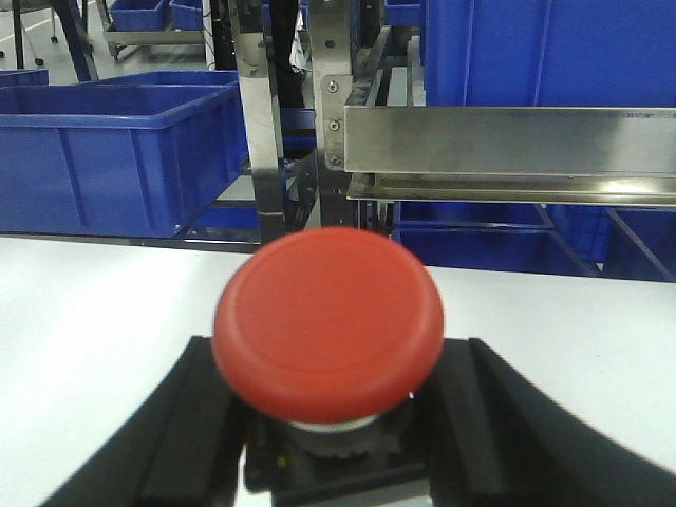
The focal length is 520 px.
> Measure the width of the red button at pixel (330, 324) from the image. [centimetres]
3.9 cm.
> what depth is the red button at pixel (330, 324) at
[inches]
3.5 in.
